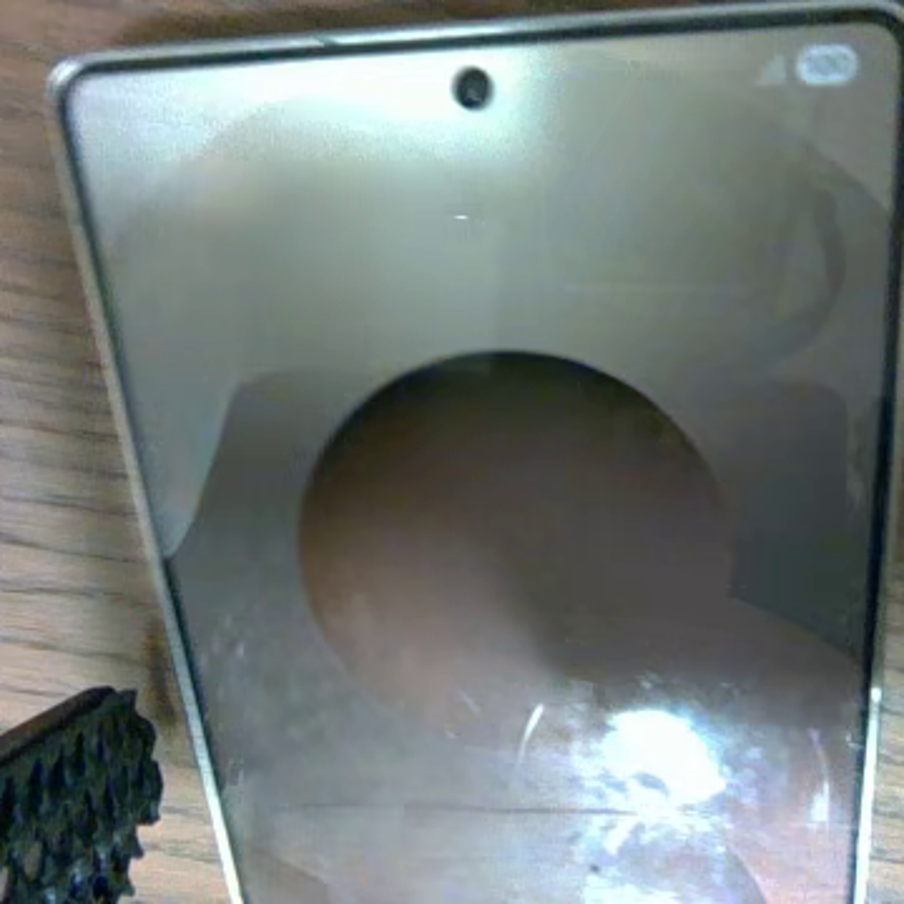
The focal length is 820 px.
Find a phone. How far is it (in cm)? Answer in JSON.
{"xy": [495, 254], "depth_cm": 7.5}
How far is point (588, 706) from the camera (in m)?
0.092
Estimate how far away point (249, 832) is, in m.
0.097
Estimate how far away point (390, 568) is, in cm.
8.6
